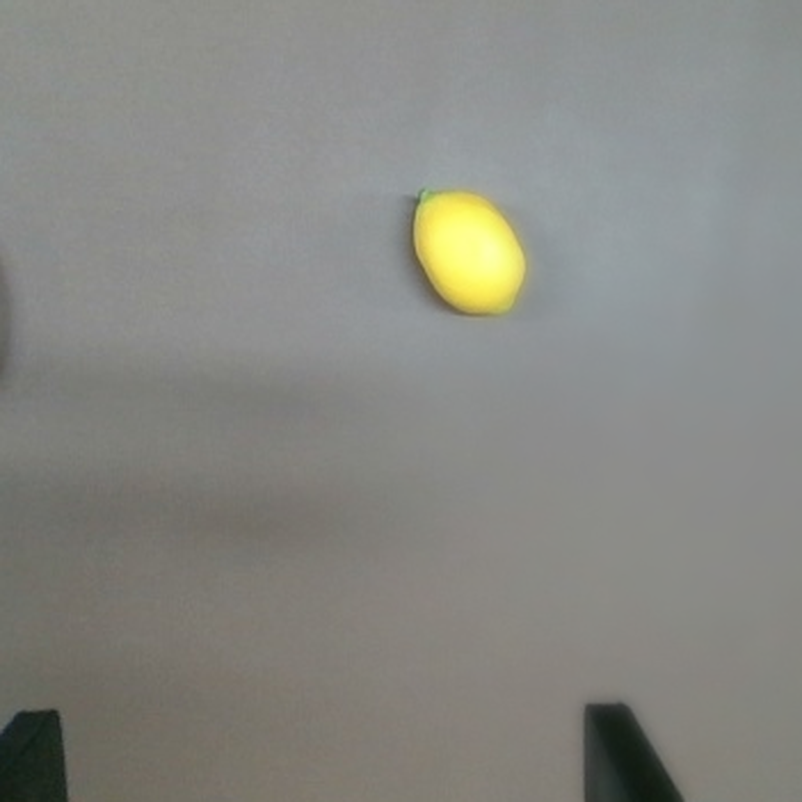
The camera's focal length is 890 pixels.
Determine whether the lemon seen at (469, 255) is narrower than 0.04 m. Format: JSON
{"result": false}
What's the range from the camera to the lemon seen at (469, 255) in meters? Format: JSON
{"result_m": 0.541}
